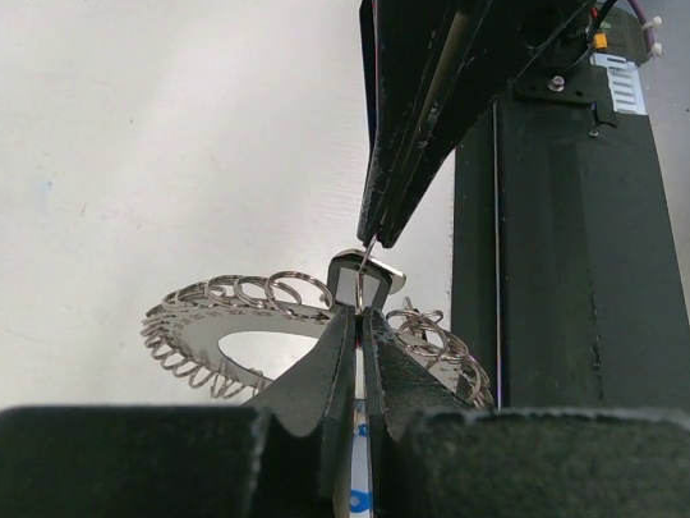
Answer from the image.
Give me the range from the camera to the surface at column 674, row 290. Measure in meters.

0.346 meters from the camera.

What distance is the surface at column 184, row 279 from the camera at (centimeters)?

34.5 centimeters.

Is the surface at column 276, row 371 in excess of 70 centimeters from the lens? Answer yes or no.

no

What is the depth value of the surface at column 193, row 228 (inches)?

Its depth is about 14.3 inches.

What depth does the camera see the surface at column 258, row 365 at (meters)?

Looks like 0.321 meters.

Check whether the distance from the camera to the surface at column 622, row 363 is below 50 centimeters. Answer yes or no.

yes

